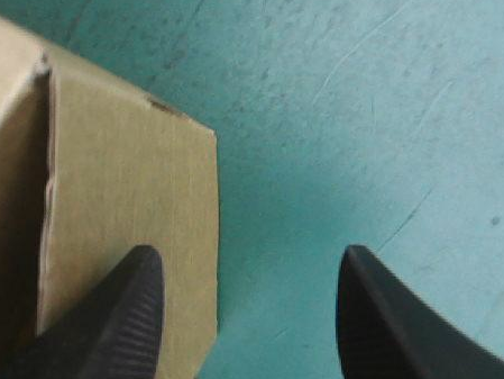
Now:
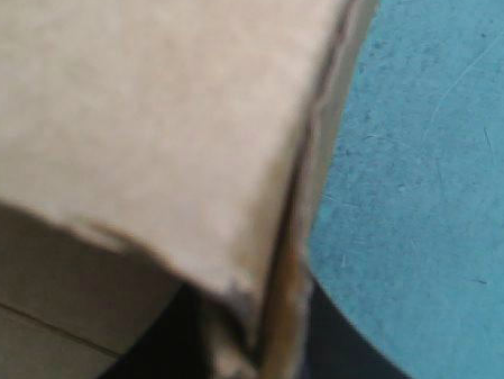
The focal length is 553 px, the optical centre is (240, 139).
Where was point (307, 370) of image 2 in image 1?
on the gripper
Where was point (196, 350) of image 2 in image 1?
on the gripper
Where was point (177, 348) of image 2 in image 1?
on the gripper
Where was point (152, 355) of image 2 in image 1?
on the gripper
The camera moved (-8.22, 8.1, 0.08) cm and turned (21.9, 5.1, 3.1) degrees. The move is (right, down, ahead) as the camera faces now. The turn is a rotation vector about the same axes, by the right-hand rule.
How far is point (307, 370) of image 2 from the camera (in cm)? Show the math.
Same point in image 1: it moves with the camera, so can't triangulate
Depth ≈ 7.5 cm
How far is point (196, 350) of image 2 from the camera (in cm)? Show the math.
Same point in image 1: it moves with the camera, so can't triangulate
Depth ≈ 8.0 cm
